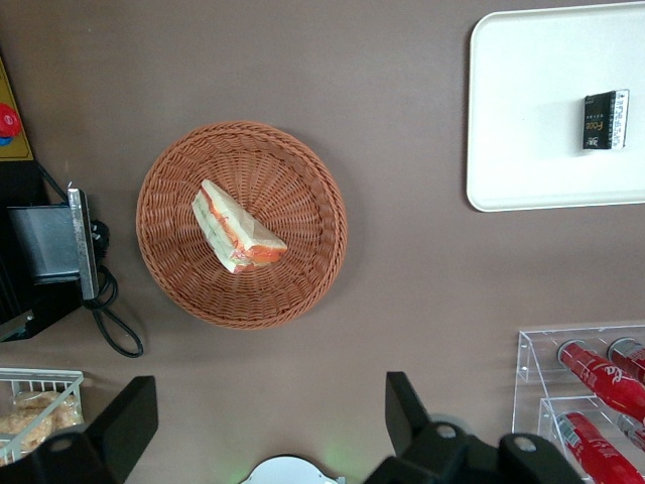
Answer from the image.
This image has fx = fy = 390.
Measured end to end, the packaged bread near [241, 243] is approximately 13.9 cm.
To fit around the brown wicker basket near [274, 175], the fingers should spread 28.9 cm.
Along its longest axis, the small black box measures 7.0 cm.
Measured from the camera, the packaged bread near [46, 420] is 61.5 cm away.
